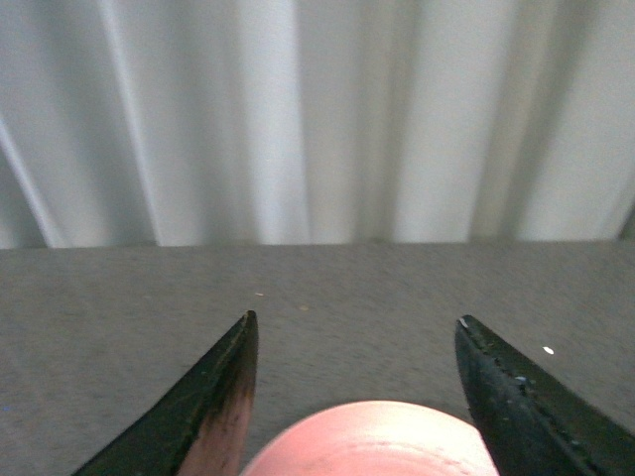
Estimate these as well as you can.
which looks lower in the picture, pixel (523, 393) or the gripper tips pixel (523, 393)
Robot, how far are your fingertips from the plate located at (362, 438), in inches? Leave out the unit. 9.2
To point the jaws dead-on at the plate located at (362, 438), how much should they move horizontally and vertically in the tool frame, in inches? 1.0 to the right; 8.1 down
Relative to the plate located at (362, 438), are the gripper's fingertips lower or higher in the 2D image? higher
